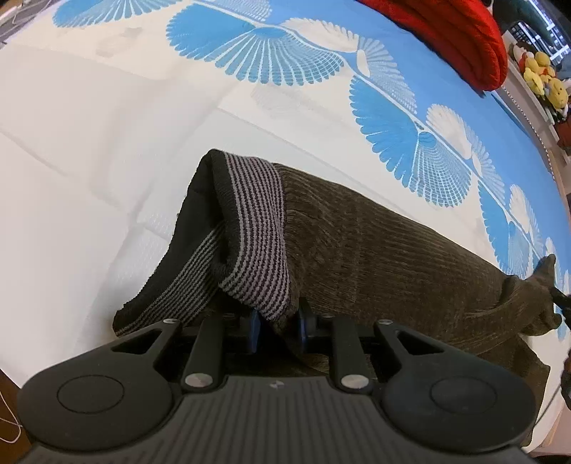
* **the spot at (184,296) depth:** 11.7 cm.
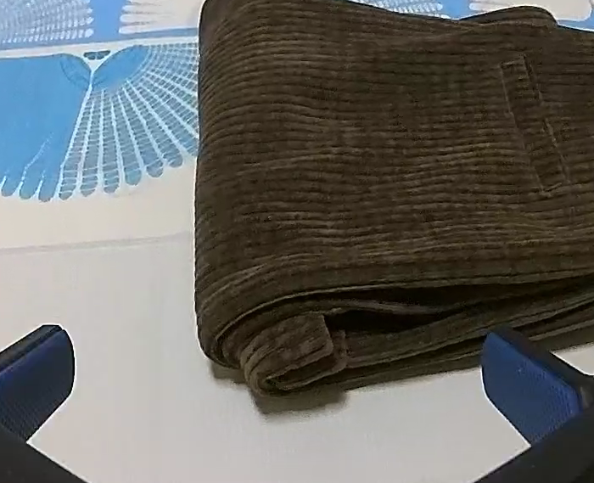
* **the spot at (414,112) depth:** 34.1 cm.
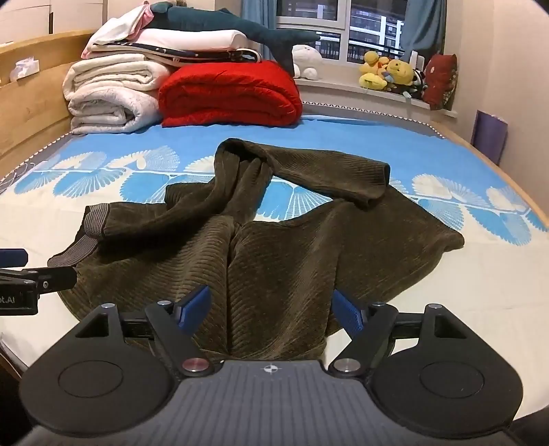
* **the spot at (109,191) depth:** 51.7 cm.
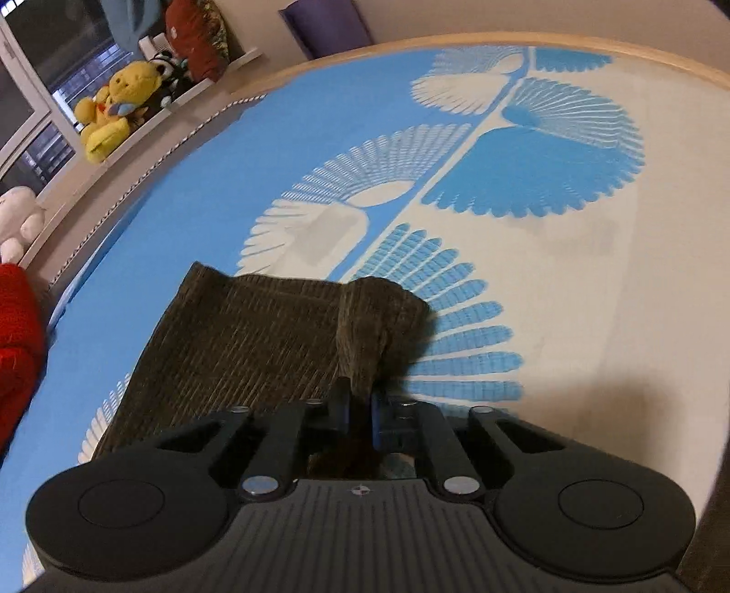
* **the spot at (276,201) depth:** 32.6 cm.
